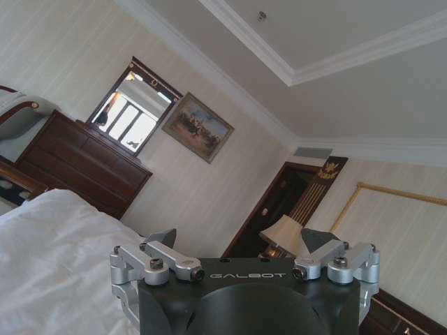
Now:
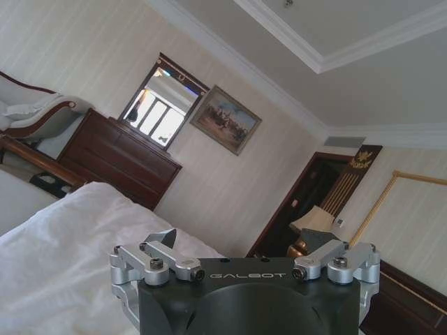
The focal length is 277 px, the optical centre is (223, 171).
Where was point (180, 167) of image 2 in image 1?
[150, 173]
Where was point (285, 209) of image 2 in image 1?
[255, 217]
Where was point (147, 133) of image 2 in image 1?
[116, 138]
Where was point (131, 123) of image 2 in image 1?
[100, 127]
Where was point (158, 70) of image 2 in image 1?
[131, 74]
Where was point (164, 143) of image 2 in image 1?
[134, 148]
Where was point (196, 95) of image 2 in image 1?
[169, 101]
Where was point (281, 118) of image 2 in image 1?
[253, 127]
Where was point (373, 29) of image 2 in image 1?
[340, 48]
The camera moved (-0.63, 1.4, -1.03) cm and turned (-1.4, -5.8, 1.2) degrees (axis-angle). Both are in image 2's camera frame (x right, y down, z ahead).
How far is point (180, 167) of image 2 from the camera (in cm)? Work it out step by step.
Match in image 1: (150, 173)
Lens distortion: small
Corrected for the turn = (150, 173) rotated by (1.4, 5.8, -1.2) degrees = (179, 167)
Shift in x = 179 − 180 = -1 px, too small to triangulate
Depth by eye ≈ 313.4 cm
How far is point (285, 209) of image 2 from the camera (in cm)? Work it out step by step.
Match in image 1: (255, 217)
Lens distortion: small
Corrected for the turn = (255, 217) rotated by (1.4, 5.8, -1.2) degrees = (285, 210)
Shift in y = 210 − 209 = 1 px, too small to triangulate
Depth by eye ≈ 382.7 cm
